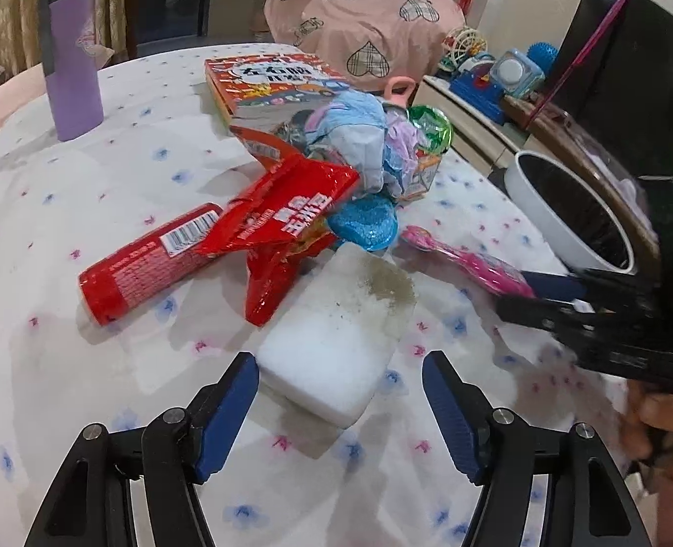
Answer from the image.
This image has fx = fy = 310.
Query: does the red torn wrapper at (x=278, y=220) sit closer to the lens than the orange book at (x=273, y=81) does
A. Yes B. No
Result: A. Yes
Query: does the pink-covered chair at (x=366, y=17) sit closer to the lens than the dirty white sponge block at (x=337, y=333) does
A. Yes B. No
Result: B. No
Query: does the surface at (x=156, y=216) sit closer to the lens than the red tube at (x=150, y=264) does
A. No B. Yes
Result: A. No
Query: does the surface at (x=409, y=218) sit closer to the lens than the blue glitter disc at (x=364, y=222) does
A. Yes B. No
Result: B. No
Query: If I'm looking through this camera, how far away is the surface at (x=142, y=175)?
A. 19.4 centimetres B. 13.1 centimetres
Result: A. 19.4 centimetres
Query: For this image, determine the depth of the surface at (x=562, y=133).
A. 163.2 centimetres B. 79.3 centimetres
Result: B. 79.3 centimetres
